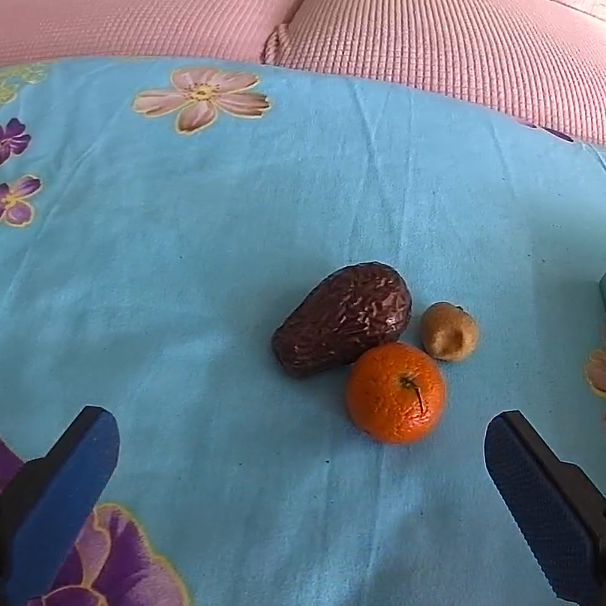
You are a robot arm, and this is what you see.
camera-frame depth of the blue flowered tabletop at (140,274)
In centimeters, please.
~19.7 centimeters
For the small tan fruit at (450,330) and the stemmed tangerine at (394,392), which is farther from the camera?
the small tan fruit
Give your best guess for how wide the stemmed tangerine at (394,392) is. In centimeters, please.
~3.6 centimeters
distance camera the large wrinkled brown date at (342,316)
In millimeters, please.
~168 millimeters
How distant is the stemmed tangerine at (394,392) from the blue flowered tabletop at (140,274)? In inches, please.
~4.7 inches
